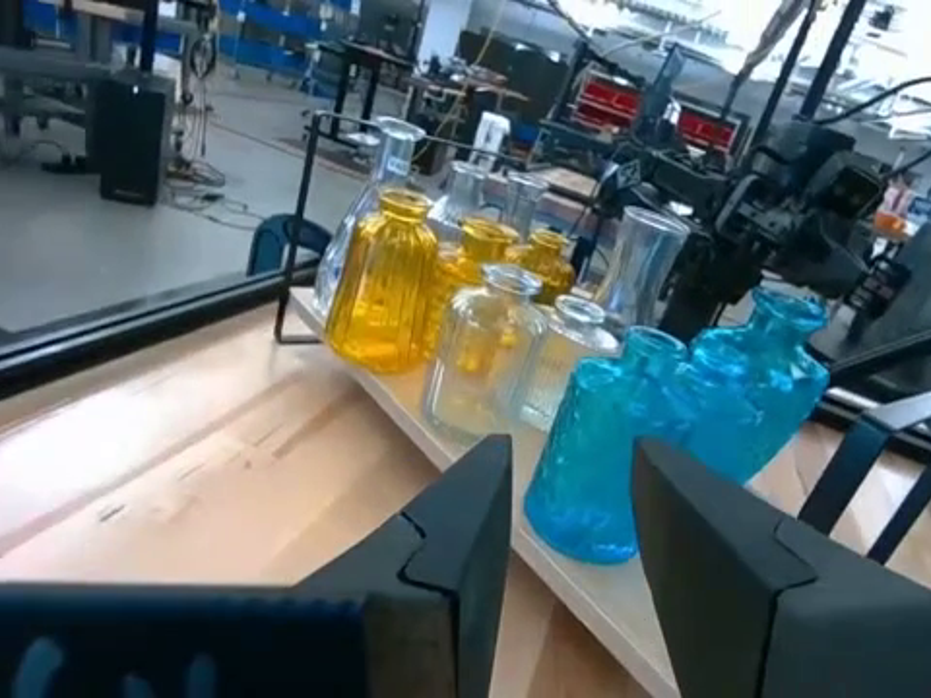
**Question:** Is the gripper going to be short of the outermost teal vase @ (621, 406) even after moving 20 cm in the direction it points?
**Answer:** no

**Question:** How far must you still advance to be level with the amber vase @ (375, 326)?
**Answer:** 29 cm

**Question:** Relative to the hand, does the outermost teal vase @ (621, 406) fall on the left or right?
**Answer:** right

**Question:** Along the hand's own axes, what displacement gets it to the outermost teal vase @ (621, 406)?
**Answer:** 3 cm to the right, 6 cm down and 17 cm forward

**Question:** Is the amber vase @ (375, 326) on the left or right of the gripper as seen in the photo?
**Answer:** left

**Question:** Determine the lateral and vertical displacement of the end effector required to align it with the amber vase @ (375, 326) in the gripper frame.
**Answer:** 11 cm to the left and 6 cm down

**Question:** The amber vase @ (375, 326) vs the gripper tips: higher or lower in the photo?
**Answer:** higher

